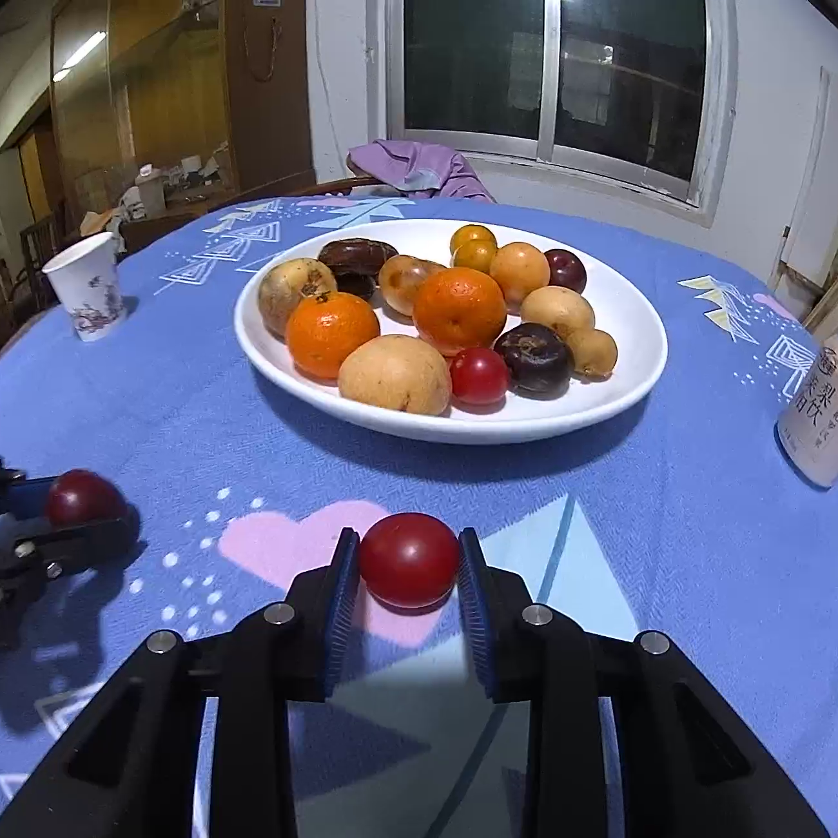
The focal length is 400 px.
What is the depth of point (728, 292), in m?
0.307
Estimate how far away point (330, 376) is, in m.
0.184
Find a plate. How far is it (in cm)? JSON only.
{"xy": [624, 312], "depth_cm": 22.4}
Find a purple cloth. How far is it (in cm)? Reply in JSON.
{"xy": [423, 170], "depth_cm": 86.4}
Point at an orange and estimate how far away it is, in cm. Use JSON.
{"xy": [330, 324], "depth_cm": 17.4}
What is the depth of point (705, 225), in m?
0.867
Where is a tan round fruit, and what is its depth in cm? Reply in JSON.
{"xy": [394, 374], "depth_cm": 15.0}
